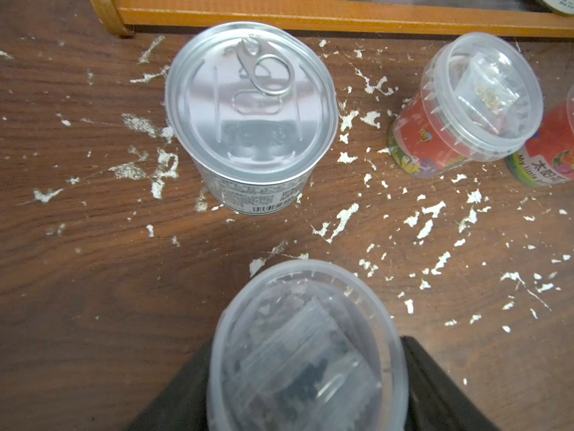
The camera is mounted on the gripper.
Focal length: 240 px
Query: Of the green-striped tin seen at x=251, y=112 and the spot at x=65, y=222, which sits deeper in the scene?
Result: spot at x=65, y=222
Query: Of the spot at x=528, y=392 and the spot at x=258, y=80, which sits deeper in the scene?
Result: spot at x=528, y=392
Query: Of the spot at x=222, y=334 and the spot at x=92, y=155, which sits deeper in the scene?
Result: spot at x=92, y=155
